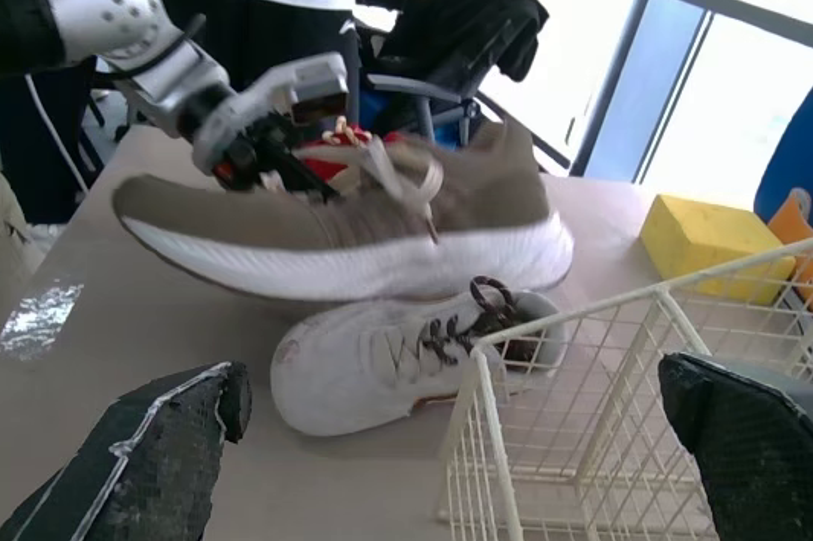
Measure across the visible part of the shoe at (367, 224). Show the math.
True size ≈ 25.0 cm
Edges: (154, 252), (546, 202)
Size in pixels = √((546 - 154)² + (252 - 202)²) = 395 px
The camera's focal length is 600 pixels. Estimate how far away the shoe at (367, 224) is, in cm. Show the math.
Distance = focal length · true size / size in pixels = 600 · 25.0 / 395 = 38.0 cm
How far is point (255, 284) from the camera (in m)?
0.353
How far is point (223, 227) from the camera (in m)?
0.351
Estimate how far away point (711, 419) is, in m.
0.089
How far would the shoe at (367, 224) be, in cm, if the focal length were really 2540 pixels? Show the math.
Distance = focal length · true size / size in pixels = 2540 · 25.0 / 395 = 160.8 cm
